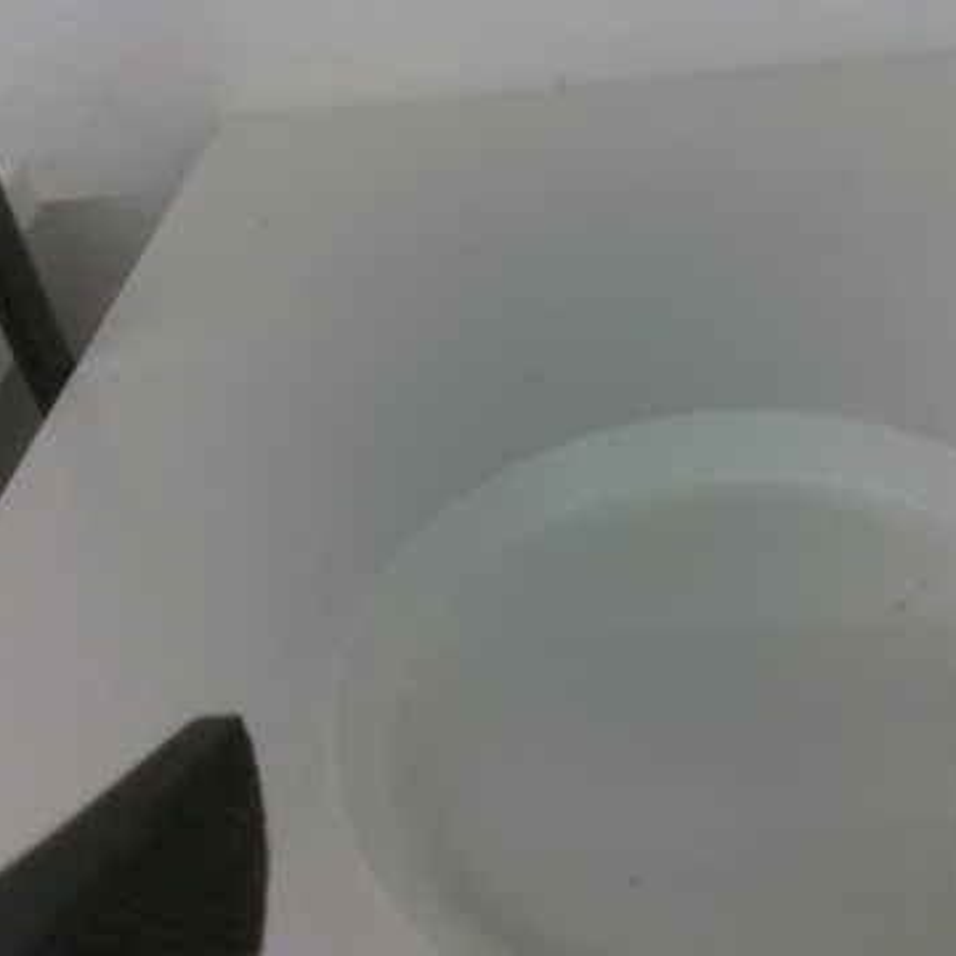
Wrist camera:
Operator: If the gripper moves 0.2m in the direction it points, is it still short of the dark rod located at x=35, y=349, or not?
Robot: yes
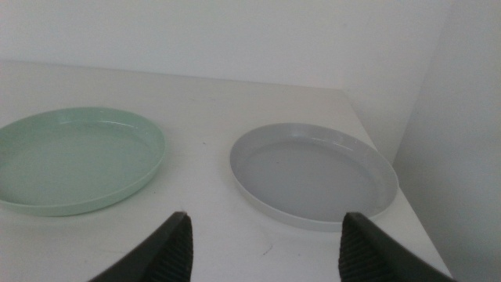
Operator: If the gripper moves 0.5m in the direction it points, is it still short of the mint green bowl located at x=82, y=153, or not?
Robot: no
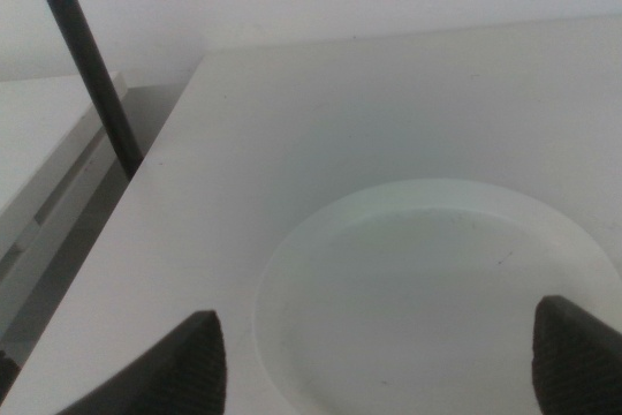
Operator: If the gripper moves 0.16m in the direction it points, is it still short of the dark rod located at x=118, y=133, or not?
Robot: yes
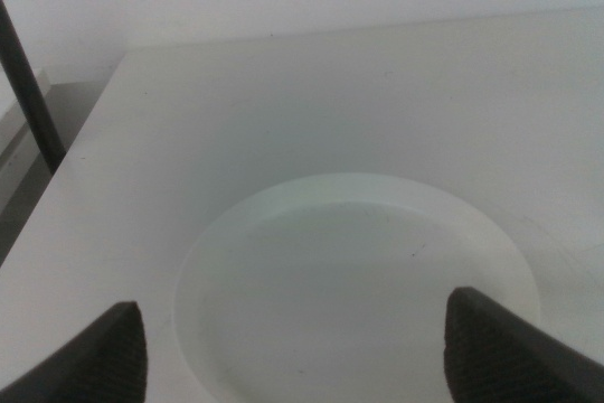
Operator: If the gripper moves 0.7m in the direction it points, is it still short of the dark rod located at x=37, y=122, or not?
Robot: no
